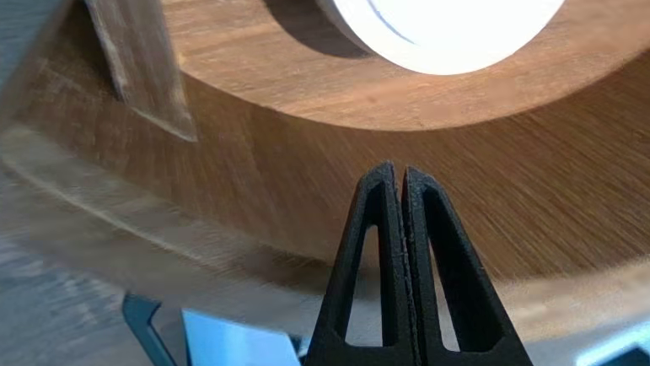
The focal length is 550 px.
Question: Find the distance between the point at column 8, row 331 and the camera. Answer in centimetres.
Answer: About 73.6 centimetres

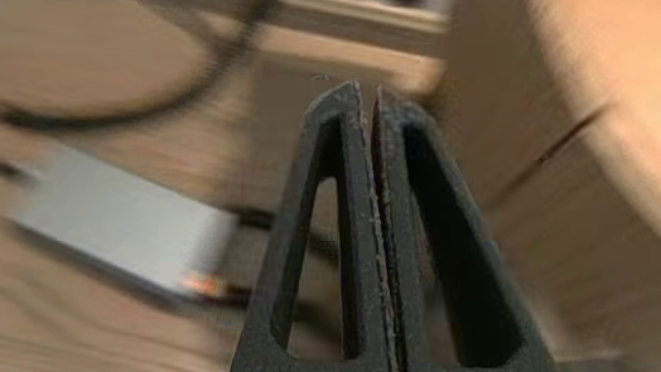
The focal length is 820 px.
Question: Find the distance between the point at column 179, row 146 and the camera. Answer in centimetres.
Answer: About 92.9 centimetres

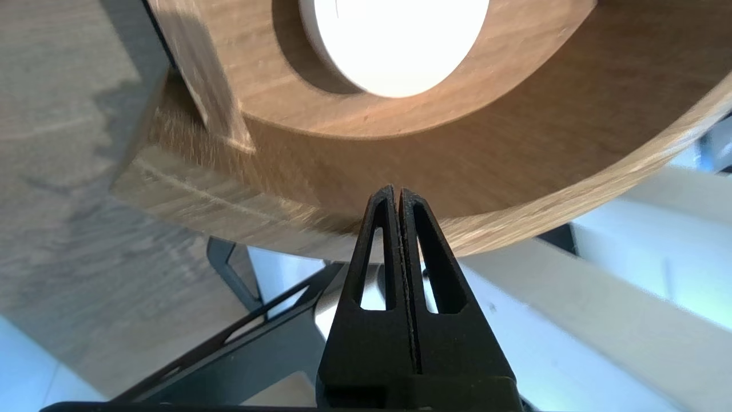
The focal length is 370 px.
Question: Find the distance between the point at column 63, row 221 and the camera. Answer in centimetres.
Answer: About 61.3 centimetres

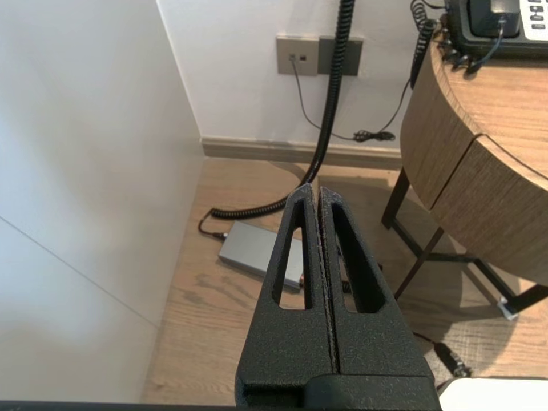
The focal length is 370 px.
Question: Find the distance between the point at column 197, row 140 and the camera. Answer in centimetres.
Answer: About 98.0 centimetres

